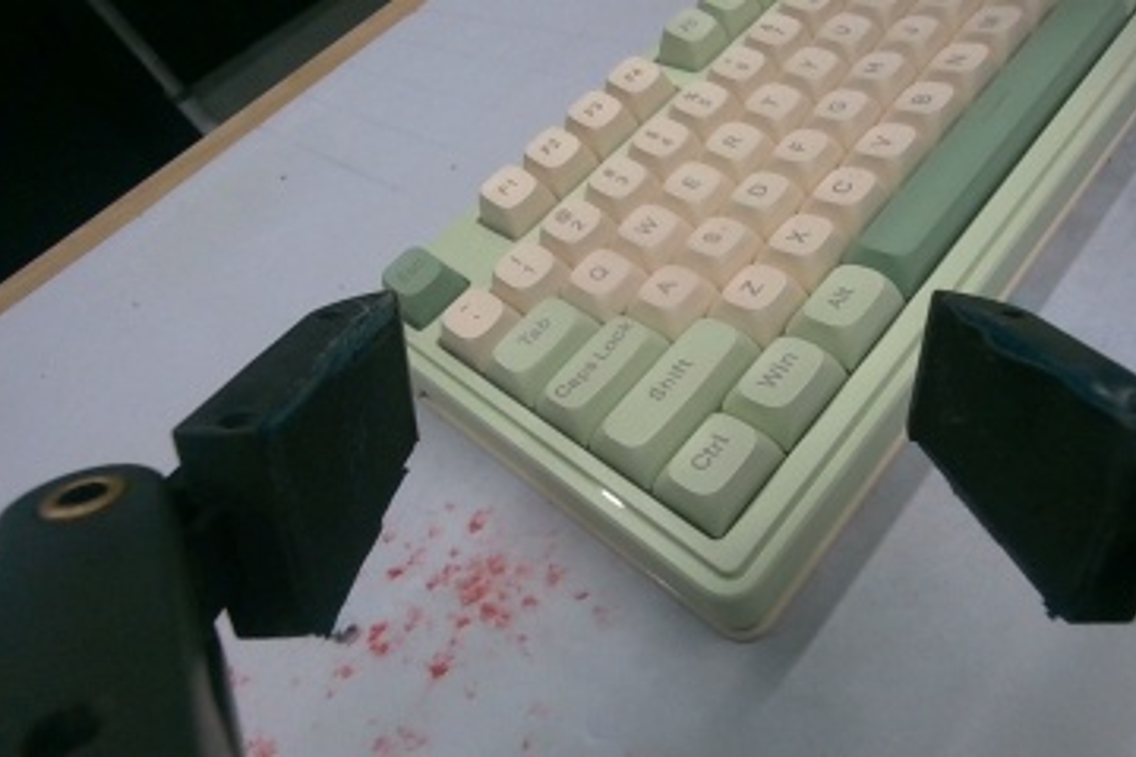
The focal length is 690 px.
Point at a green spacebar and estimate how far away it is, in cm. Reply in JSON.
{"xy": [910, 238], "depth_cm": 15.6}
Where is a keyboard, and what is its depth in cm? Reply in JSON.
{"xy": [815, 165], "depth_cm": 17.8}
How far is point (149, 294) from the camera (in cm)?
30.5
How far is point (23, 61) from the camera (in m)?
1.251
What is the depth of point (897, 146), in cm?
17.2
